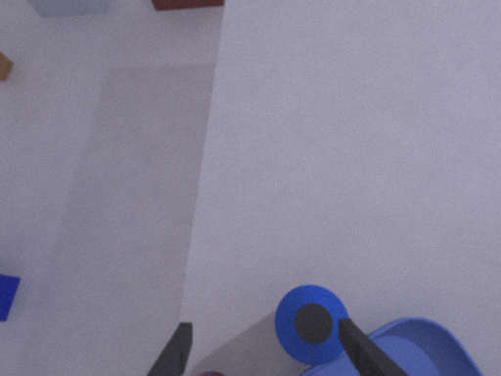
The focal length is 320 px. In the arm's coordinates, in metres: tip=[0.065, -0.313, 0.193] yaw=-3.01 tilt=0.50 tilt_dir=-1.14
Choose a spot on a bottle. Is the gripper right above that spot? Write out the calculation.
Bottle: pixel (310, 324)
Going straight down, the gripper lands at: (281, 327)
Error right in the picture: about 0.024 m
Error up in the picture: about 0.002 m
Picture right, in the arm's axes = (cos(yaw), sin(yaw)) = (cos(-3.01), sin(-3.01)) = (-0.991, -0.131)
Picture up, in the arm's axes = (-sin(yaw), cos(yaw)) = (0.131, -0.991)
Move = error right * picture right + error up * picture up = 0.024 * (-0.991, -0.131) + 0.002 * (0.131, -0.991) = (-0.024, -0.005) m
Target = tip + move = (0.065, -0.313) + (-0.024, -0.005) = (0.041, -0.318) m
Distance to move = sqrt((-0.024)^2 + (-0.005)^2) = 0.025 m
Lined up (within 0.02 m)? 0.025 >= 0.02, so no
